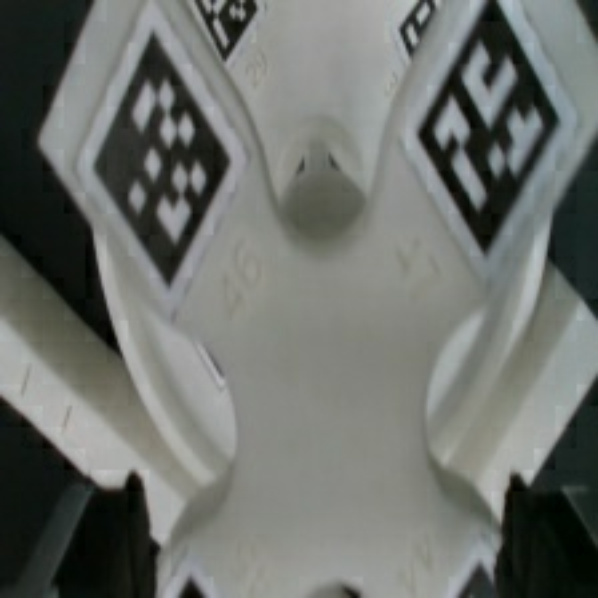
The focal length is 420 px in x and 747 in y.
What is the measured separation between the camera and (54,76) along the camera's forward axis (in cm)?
19.5

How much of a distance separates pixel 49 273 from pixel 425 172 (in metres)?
0.202

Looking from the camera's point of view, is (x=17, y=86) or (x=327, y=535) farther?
(x=17, y=86)

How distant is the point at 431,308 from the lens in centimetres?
8.7

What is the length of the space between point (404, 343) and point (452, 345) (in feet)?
0.452

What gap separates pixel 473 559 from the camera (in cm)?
9.5

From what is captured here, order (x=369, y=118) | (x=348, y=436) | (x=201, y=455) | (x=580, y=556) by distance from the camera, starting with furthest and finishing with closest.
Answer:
1. (x=201, y=455)
2. (x=369, y=118)
3. (x=348, y=436)
4. (x=580, y=556)

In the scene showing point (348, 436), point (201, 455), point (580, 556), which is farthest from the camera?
point (201, 455)

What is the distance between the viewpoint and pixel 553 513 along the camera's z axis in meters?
0.071

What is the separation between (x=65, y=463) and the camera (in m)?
0.237

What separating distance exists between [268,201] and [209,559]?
0.047m

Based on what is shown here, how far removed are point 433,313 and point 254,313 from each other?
3.7cm

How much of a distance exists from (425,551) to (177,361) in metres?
0.154

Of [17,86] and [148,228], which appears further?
[17,86]

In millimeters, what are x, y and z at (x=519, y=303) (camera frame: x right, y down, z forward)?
(101, 2, 197)

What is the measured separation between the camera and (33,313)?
19.9 centimetres

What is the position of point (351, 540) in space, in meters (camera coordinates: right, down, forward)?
(0.011, 0.031, 0.096)

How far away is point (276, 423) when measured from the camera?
0.303 feet

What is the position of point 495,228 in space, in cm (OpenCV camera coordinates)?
(3.9, -0.8, 8.6)

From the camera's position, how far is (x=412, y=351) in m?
0.089

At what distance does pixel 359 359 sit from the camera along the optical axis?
8.9 cm

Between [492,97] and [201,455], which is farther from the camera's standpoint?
[201,455]

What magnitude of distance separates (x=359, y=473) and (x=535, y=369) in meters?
0.136
